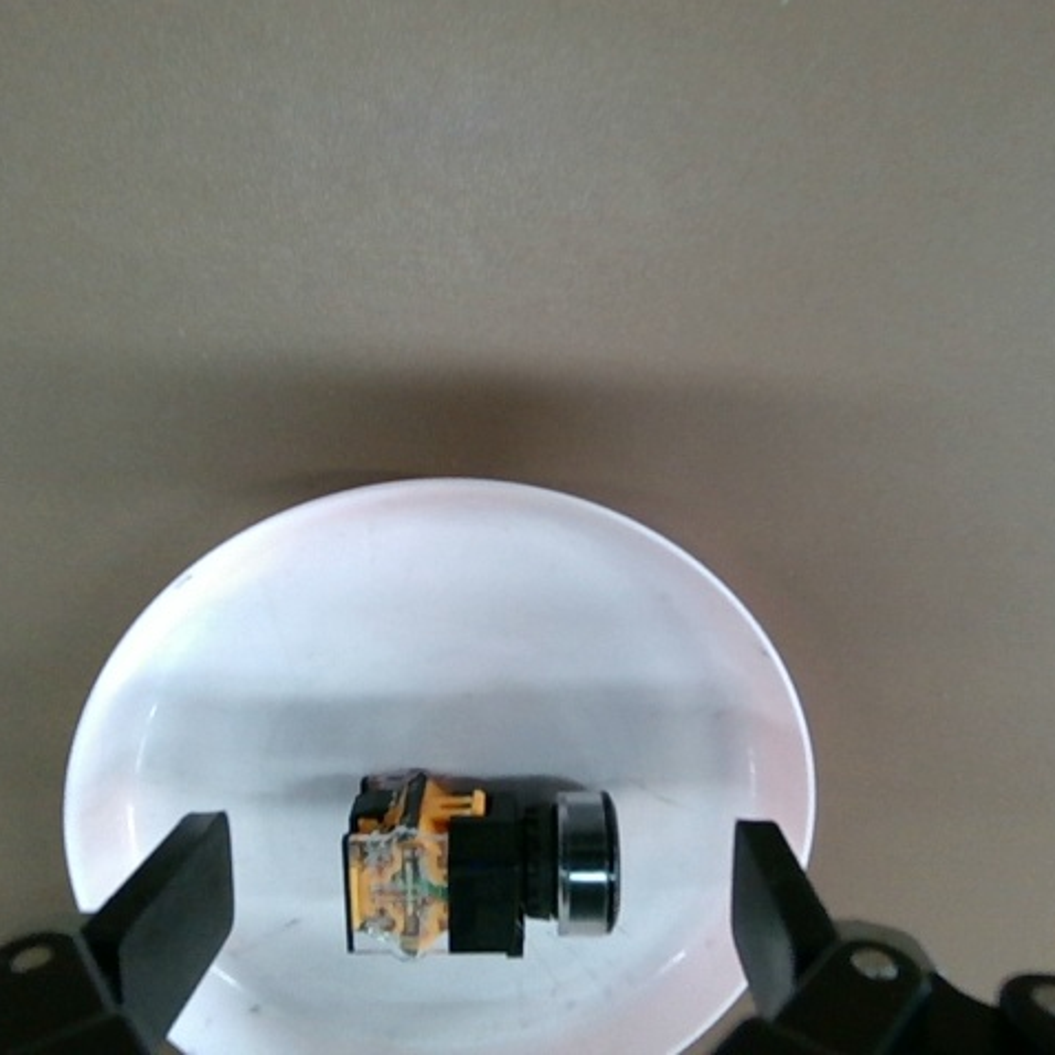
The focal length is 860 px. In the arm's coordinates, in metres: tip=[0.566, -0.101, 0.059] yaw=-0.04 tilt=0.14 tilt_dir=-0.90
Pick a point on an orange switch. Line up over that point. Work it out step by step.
Orange switch: at (477, 864)
Going straight down, the gripper lands at: (480, 708)
Gap right in the picture ≈ -0.003 m
Gap up in the picture ≈ -0.028 m
Picture right, in the arm's axes = (cos(yaw), sin(yaw)) = (cos(-0.04), sin(-0.04)) = (0.999, -0.040)
Picture up, in the arm's axes = (-sin(yaw), cos(yaw)) = (0.040, 0.999)
Move = gap right × picture right + gap up × picture up = -0.003 × (0.999, -0.040) + (-0.028) × (0.040, 0.999) = (-0.004, -0.028) m
New position = tip + move = (0.566, -0.101) + (-0.004, -0.028) = (0.562, -0.129) m
Length of the move = √((-0.004)² + (-0.028)²) = 0.028 m
Lined up to begin with (within 0.02 m)? 0.028 ≥ 0.02, so no
